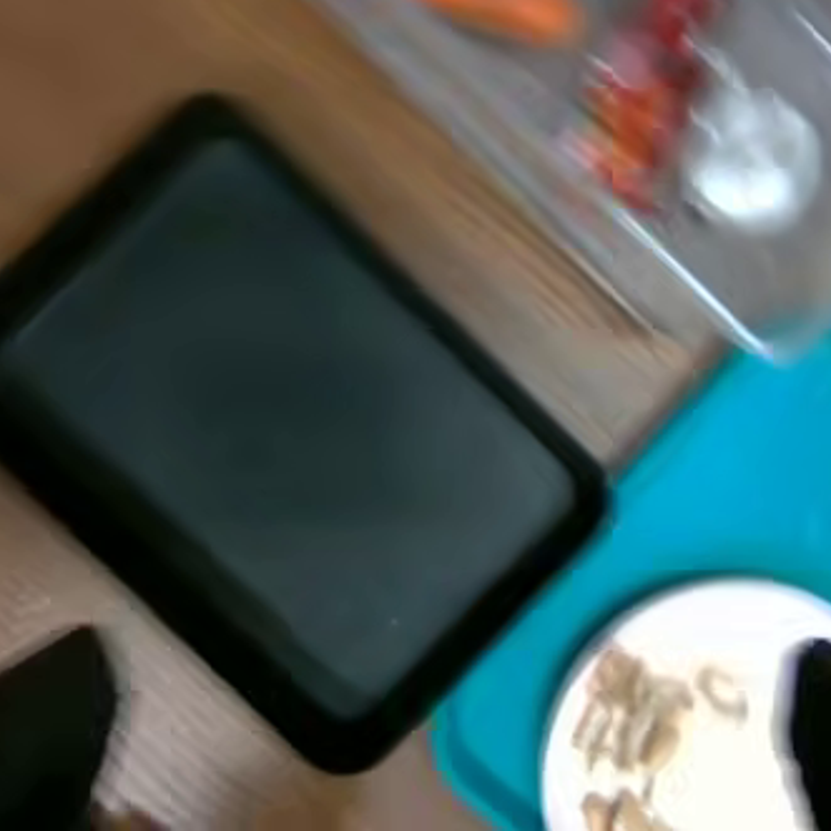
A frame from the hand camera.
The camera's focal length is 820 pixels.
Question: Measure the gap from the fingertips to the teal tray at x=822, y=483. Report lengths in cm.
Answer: About 37.5 cm.

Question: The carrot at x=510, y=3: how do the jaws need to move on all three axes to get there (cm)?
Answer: I'd say 2.6 cm right, 6.3 cm up and 33.4 cm forward.

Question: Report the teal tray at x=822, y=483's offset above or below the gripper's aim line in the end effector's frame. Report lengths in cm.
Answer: The up/down move of the end effector in its own frame that lines it up with the teal tray at x=822, y=483 is 15.9 cm down.

